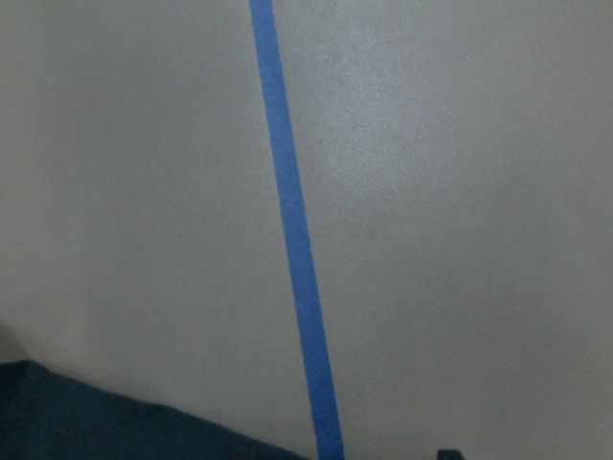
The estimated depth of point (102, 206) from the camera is 19.6 centimetres.
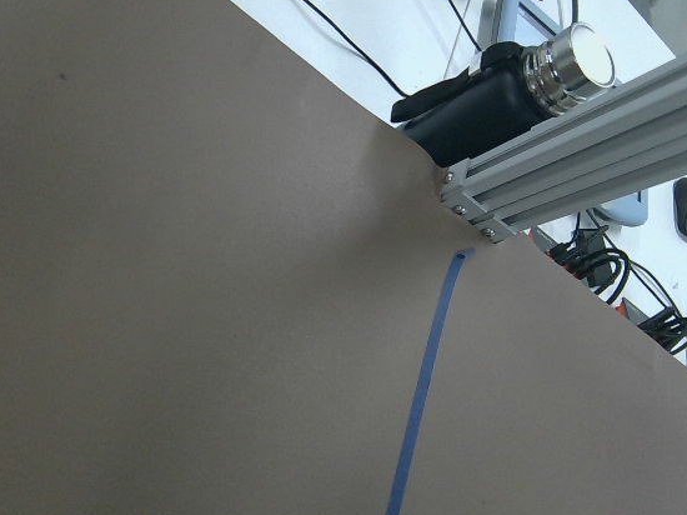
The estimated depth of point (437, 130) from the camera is 45.6 centimetres.
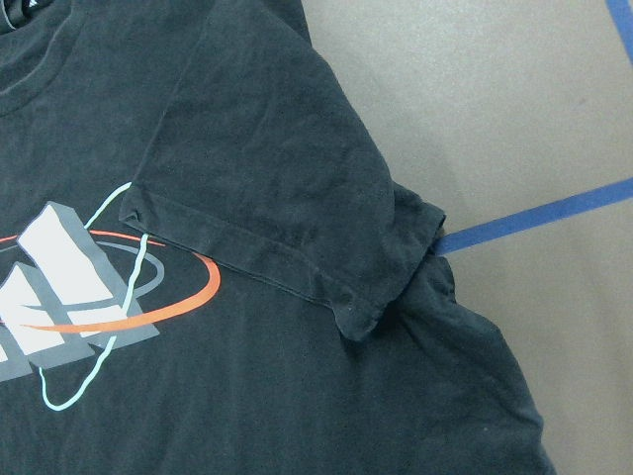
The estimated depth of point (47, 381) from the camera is 31.6 centimetres.
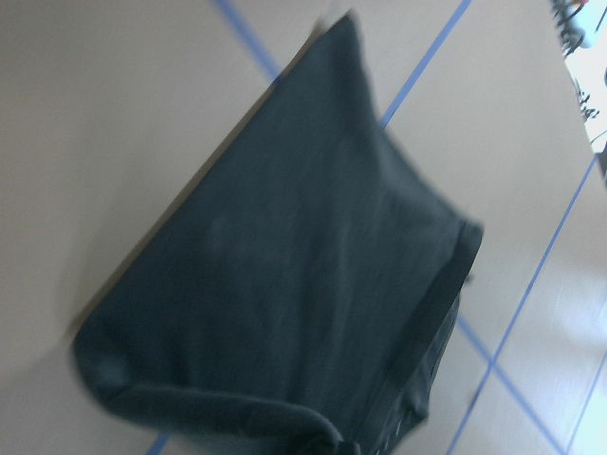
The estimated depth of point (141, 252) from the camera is 31.1 centimetres.
